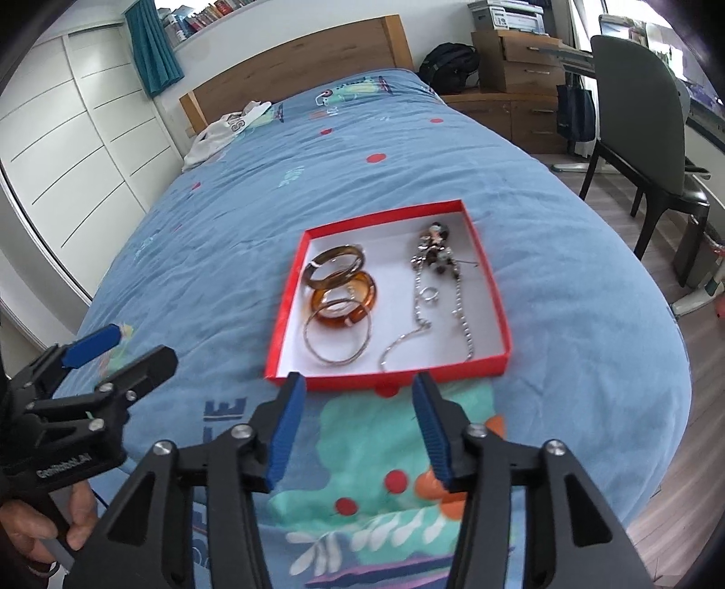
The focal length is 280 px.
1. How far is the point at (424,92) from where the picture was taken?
Around 1035mm.
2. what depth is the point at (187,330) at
The camera is 354mm from the point at (187,330).
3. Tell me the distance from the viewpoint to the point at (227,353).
It's 303mm away.
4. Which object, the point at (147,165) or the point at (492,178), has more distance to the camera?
I think the point at (147,165).
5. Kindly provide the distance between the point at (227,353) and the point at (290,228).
Estimated: 222mm.
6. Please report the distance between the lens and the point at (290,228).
Estimated at 424mm.
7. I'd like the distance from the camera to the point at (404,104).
856mm from the camera.
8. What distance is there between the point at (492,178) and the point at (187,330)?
It comes to 523mm.
